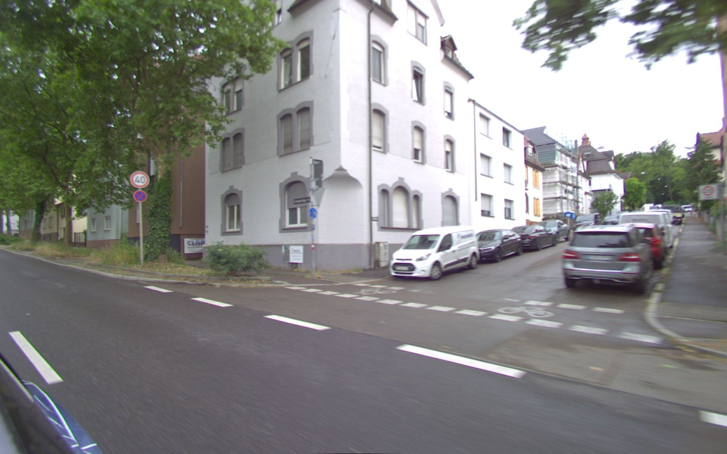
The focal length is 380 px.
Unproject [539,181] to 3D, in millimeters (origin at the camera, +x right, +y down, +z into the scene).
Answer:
(21310, -5016, 44351)

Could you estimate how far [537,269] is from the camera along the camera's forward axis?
48.5ft

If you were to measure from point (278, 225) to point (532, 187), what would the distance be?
3384 cm

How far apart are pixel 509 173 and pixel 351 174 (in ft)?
62.5

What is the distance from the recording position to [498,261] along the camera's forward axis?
17294mm

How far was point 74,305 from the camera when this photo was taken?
813 cm

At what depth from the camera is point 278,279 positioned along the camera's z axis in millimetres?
13425

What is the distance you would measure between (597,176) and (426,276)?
7289cm

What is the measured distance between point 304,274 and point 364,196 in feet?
13.7

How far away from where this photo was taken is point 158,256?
593 inches

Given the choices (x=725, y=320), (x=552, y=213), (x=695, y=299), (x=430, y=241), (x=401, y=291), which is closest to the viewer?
(x=725, y=320)

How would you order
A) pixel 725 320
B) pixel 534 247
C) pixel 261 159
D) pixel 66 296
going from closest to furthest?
pixel 725 320, pixel 66 296, pixel 261 159, pixel 534 247

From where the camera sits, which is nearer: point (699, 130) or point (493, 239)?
point (493, 239)

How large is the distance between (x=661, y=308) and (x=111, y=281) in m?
15.6

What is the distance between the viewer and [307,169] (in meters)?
17.0

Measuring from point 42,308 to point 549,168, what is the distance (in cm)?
5275

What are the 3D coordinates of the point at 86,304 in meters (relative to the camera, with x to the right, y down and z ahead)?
(-5.88, 1.67, 8.19)

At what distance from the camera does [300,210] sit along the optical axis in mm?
21613

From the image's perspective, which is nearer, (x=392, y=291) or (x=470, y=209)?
(x=392, y=291)

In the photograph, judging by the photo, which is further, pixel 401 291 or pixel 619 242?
pixel 401 291

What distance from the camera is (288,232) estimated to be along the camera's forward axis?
17792mm

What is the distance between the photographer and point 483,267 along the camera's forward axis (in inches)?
641

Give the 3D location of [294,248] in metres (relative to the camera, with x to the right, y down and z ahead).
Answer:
(-2.89, 1.02, 17.21)
